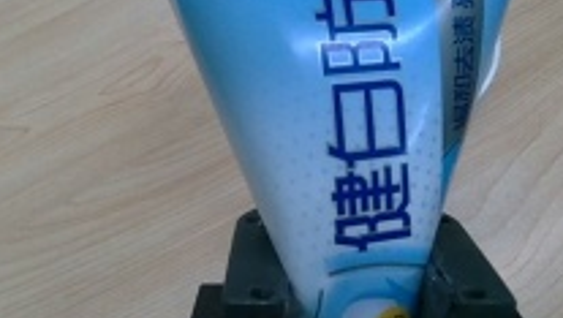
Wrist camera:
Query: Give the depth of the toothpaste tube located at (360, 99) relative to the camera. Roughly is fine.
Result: 3 inches
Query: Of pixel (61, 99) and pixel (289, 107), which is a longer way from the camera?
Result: Pixel (61, 99)
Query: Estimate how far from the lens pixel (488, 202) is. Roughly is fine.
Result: 10 inches
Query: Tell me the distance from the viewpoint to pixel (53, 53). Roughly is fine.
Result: 12 inches
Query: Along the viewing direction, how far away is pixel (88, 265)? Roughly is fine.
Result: 10 inches
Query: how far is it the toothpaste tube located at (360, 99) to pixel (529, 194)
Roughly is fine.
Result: 8 inches
